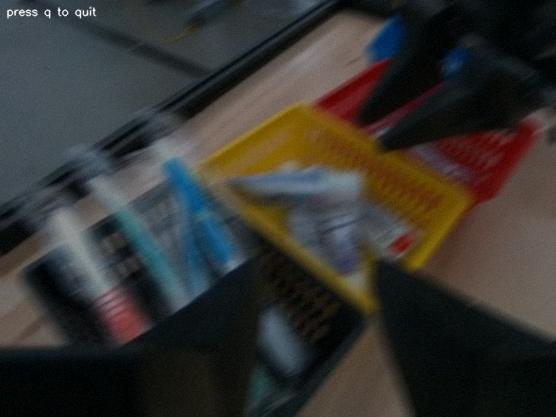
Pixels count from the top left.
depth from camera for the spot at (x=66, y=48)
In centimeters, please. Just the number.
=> 215.6
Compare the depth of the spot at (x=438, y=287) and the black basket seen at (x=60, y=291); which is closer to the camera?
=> spot at (x=438, y=287)
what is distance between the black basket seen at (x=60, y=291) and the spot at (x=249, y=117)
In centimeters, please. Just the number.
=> 24.0
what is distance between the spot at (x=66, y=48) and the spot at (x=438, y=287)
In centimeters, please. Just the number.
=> 259.0
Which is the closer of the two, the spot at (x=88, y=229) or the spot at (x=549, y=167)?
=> spot at (x=88, y=229)
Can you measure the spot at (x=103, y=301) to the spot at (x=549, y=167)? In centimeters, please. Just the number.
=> 38.7
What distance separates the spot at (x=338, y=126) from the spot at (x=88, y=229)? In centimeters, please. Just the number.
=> 18.5
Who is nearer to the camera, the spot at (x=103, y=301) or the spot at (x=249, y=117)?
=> spot at (x=103, y=301)
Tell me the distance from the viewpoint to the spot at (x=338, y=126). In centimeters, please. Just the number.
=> 28.6
